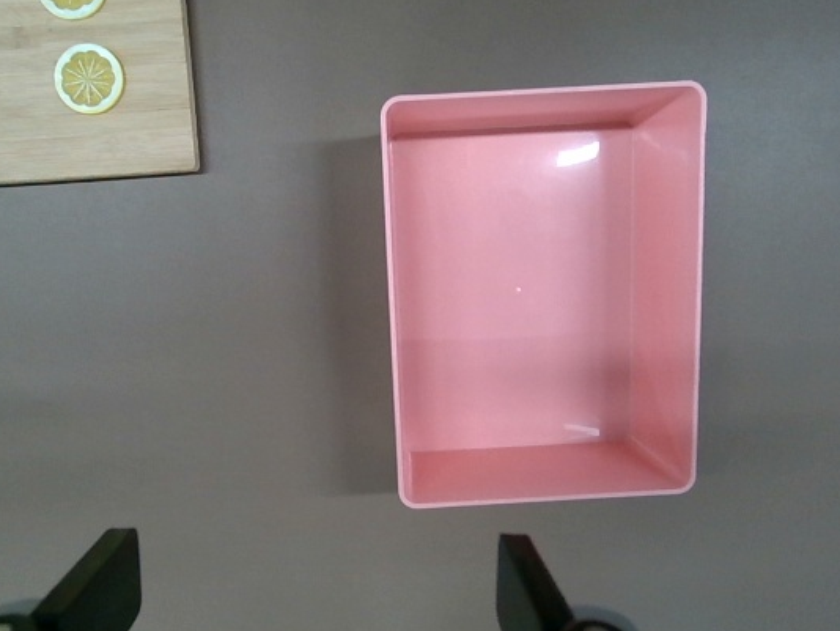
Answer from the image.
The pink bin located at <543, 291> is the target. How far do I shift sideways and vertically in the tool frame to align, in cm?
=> 18.0 centimetres right, then 4.2 centimetres up
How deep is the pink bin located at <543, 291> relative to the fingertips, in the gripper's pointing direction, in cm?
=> 40.2 centimetres
